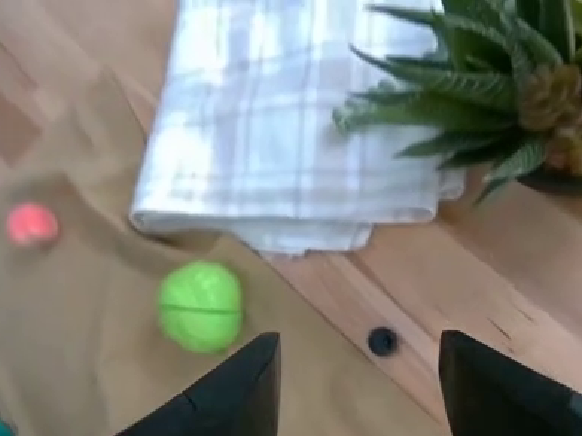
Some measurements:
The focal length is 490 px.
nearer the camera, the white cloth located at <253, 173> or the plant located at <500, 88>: plant
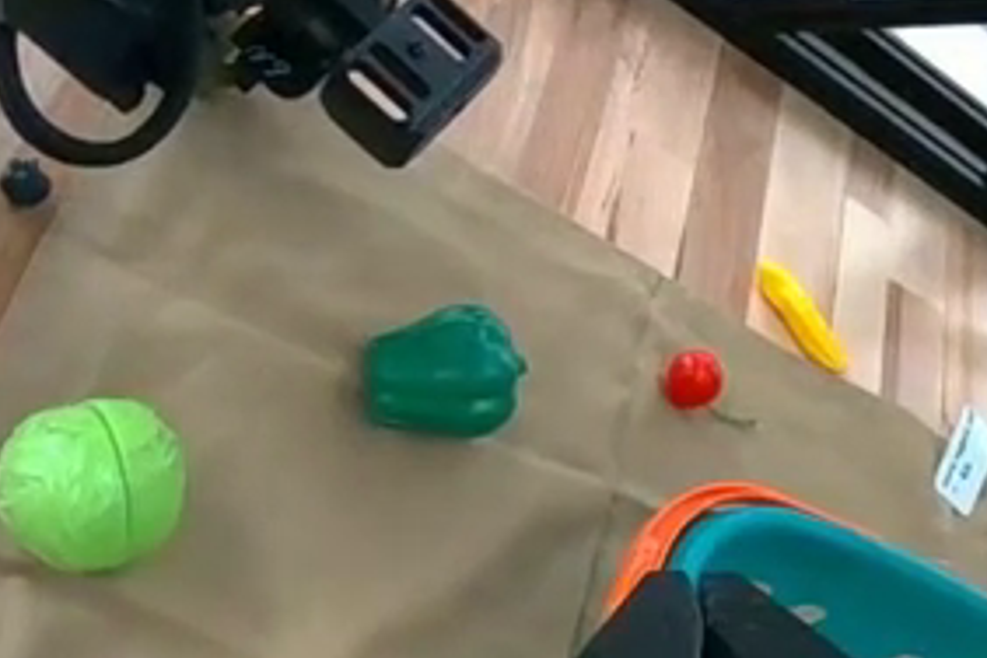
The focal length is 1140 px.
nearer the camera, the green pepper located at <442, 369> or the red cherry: green pepper
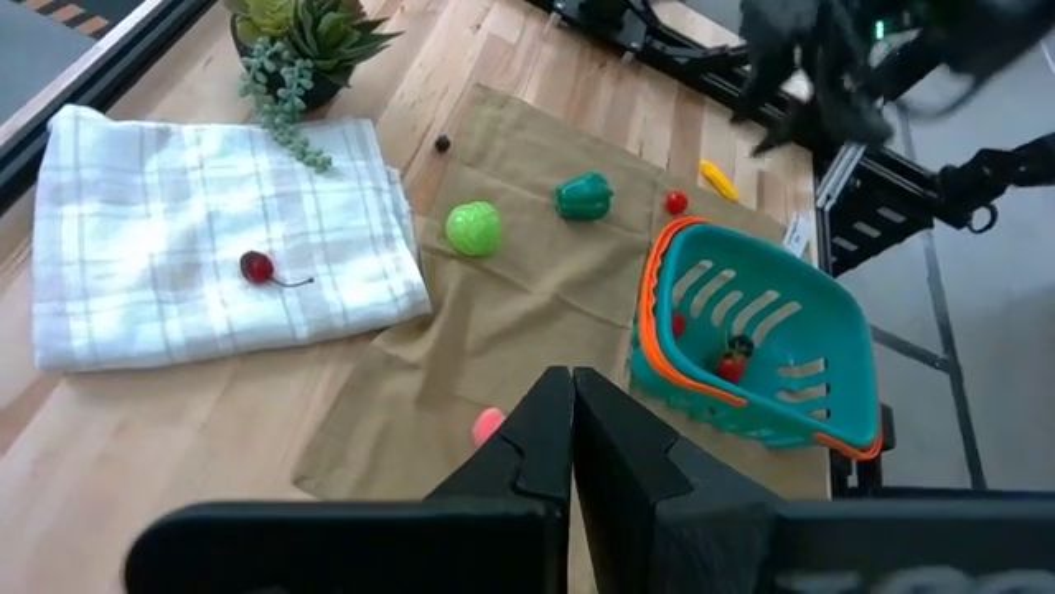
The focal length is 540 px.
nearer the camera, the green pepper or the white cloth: white cloth
